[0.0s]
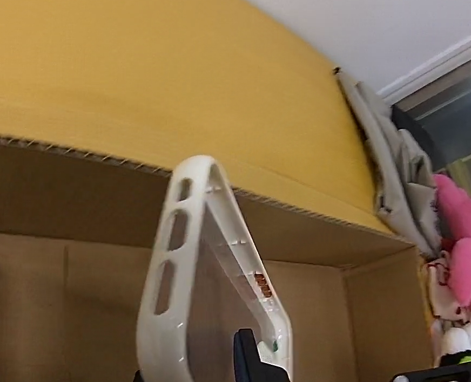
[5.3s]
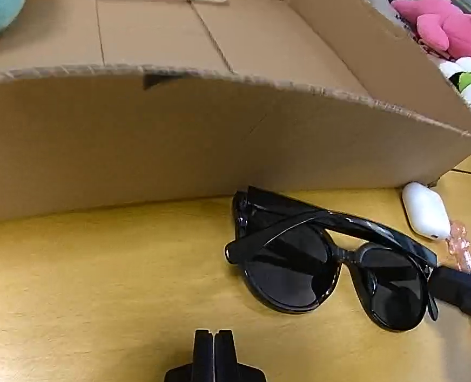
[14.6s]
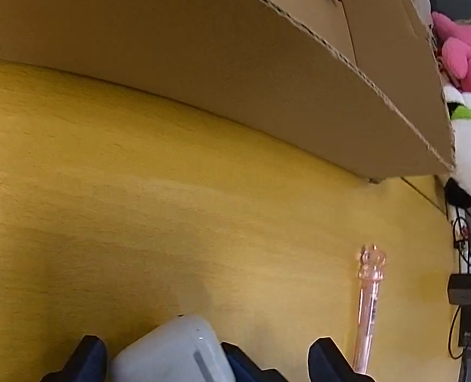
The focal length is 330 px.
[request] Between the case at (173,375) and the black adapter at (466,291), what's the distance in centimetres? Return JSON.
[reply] {"estimate_cm": 53.0}
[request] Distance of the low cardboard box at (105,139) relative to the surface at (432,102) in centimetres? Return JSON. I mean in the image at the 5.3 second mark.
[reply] {"estimate_cm": 28.1}
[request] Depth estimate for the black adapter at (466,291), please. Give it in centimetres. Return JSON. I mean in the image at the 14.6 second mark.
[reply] {"estimate_cm": 42.8}
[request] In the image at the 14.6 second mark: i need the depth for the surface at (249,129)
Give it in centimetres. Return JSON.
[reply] {"estimate_cm": 18.5}
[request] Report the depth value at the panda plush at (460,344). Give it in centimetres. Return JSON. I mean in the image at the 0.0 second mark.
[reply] {"estimate_cm": 40.0}
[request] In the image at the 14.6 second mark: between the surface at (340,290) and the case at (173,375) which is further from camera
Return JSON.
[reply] {"estimate": "surface at (340,290)"}
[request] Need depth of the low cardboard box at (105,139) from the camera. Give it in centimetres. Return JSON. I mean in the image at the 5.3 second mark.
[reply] {"estimate_cm": 9.5}
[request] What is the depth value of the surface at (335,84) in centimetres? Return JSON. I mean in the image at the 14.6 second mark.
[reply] {"estimate_cm": 11.6}
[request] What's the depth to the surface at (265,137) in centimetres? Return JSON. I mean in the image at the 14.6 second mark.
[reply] {"estimate_cm": 19.3}
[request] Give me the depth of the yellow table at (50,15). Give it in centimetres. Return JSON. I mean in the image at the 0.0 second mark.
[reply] {"estimate_cm": 22.5}
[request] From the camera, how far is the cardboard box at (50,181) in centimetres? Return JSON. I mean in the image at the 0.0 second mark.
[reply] {"estimate_cm": 10.3}
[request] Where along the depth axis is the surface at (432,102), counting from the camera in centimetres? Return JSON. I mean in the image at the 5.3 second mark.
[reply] {"estimate_cm": 25.8}
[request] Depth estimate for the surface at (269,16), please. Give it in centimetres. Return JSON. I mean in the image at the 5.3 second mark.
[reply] {"estimate_cm": 35.1}
